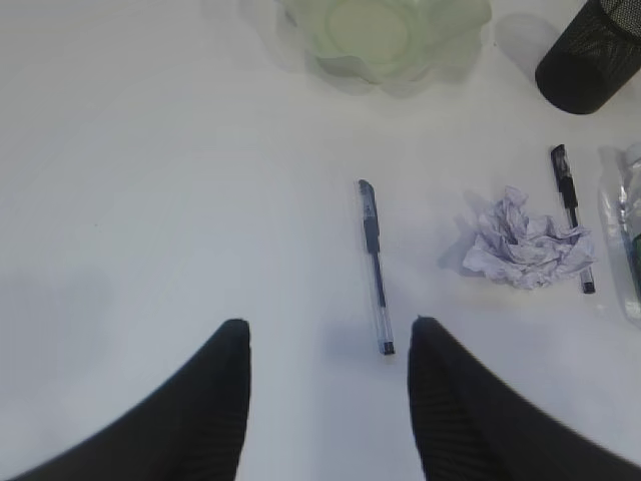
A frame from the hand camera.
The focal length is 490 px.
Q1. Say whether the arm needs to shift left or right to align with the pen at x=371, y=214.
(A) left
(B) right
A1. B

Q2. Compute the distance from the fingertips to the paper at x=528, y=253.
(A) 33.0 cm
(B) 71.9 cm
A2. A

Q3. The pen at x=371, y=214 is how far from the camera?
(A) 42.1 cm
(B) 10.0 cm
(C) 86.6 cm
(D) 20.5 cm
A3. A

